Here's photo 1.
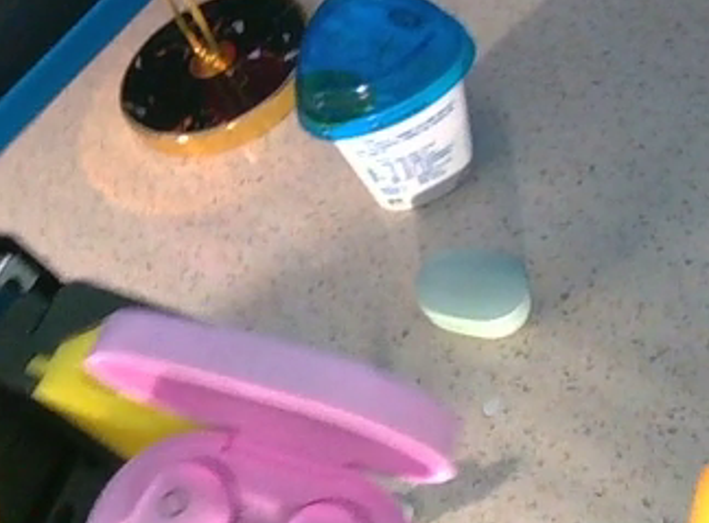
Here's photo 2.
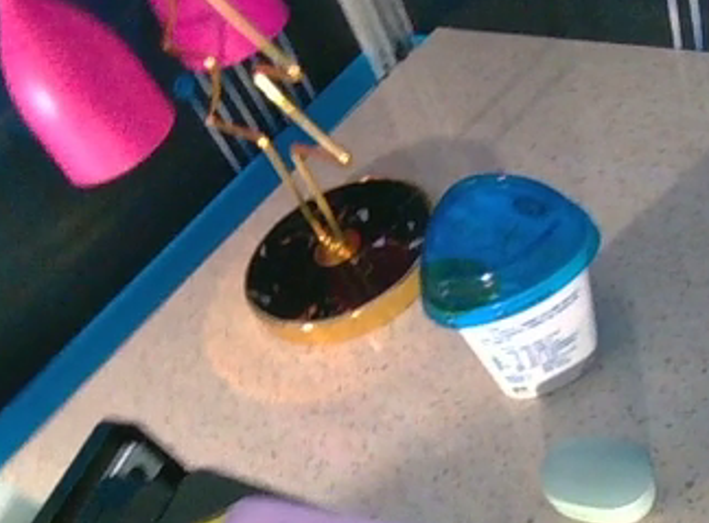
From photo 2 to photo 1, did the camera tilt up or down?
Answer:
down
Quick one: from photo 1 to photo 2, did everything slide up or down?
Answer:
down
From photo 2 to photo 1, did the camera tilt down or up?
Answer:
down
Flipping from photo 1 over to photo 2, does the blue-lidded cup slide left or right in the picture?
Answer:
right
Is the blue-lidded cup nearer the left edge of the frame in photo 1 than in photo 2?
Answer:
yes
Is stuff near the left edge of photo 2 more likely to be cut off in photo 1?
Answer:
yes
